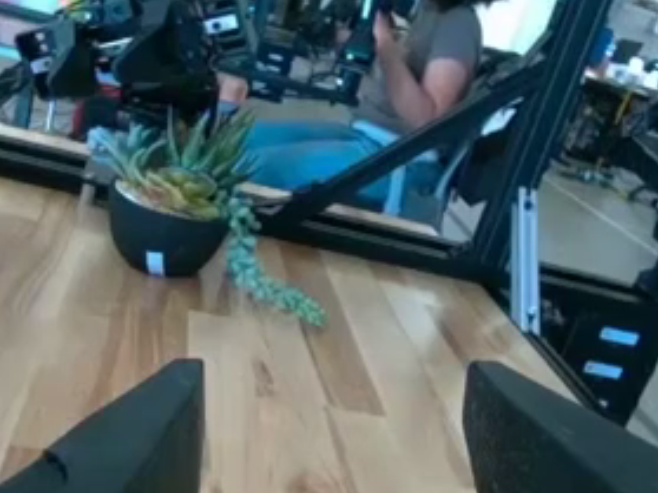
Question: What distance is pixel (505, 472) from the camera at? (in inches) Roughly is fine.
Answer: about 4 inches

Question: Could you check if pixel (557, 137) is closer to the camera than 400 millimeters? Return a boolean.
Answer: false

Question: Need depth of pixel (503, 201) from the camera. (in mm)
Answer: about 805 millimeters

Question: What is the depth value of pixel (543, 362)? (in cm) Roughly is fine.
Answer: about 68 centimeters

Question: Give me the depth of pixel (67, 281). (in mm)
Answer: about 543 millimeters

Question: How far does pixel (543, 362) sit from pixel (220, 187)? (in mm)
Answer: about 321 millimeters

